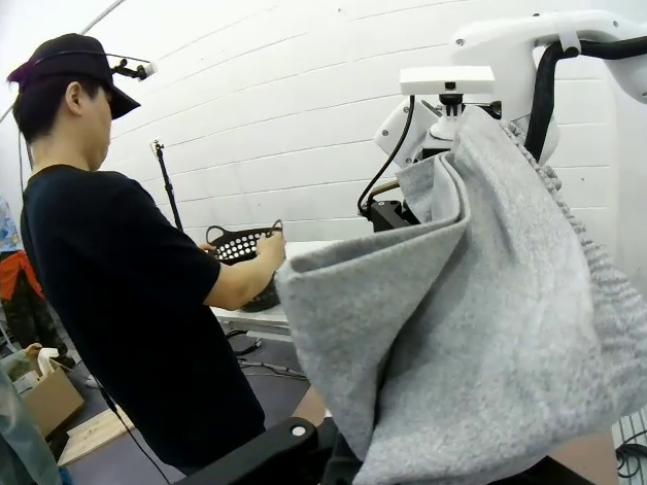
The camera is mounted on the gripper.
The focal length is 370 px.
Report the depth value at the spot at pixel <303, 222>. 1.96 metres
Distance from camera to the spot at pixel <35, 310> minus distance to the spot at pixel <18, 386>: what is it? 0.69 metres
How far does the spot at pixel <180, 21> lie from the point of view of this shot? 1.75 metres
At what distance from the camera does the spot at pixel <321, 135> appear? 1.76 metres
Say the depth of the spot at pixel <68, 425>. 1.73 metres
